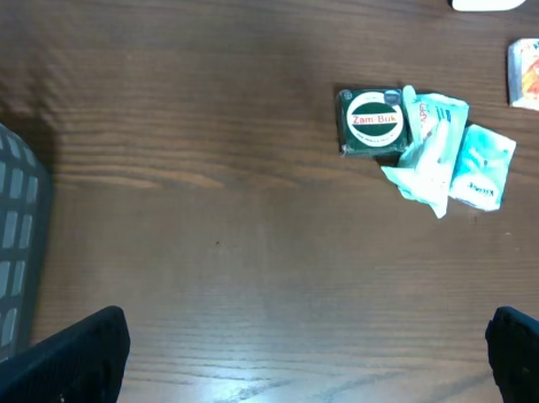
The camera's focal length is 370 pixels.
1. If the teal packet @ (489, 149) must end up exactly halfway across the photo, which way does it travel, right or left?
left
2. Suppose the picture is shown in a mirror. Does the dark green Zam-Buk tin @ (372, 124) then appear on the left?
yes
